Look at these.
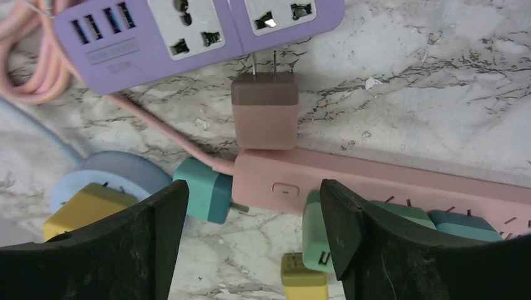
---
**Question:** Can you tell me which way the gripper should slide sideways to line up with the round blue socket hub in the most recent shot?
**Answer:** Left

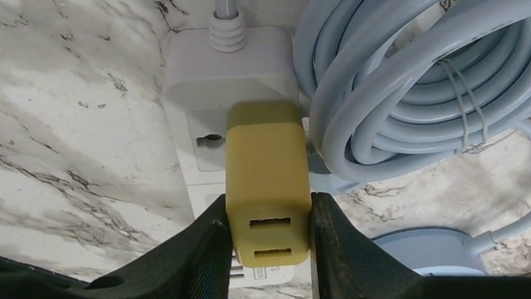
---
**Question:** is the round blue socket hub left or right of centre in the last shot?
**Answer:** Right

